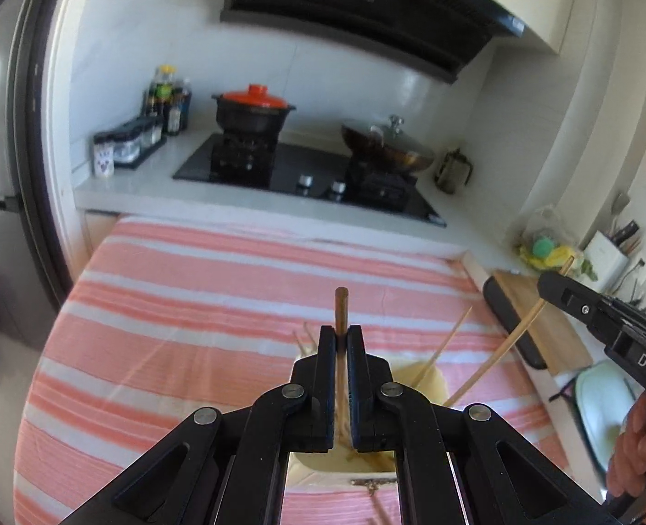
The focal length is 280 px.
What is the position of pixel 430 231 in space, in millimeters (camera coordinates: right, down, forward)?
(289, -83, 721)

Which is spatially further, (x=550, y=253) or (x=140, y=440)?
(x=550, y=253)

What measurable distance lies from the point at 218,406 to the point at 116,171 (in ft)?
2.033

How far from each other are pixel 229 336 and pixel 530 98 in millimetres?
1139

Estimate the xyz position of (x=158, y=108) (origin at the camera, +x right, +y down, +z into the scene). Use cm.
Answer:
(-55.7, -50.9, 73.1)

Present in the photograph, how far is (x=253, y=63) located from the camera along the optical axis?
0.822 metres

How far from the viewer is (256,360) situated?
0.367m

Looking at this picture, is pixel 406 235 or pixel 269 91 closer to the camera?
pixel 406 235

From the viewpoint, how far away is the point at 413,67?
32.58 inches

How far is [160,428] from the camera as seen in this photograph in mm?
250

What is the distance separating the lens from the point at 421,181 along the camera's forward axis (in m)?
1.101

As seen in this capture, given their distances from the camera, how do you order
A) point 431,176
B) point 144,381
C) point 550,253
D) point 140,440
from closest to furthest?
point 140,440 < point 144,381 < point 550,253 < point 431,176

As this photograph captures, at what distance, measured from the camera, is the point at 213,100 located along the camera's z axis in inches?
34.79

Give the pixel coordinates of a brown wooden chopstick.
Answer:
[341,308]

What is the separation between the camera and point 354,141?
2.491 feet

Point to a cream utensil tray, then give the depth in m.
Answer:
(428, 383), 0.274 m

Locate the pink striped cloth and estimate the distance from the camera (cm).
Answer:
(193, 306), 40.4 cm

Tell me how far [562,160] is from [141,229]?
1.209m

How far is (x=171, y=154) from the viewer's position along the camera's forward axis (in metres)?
0.696

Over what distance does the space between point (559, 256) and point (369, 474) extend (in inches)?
32.79
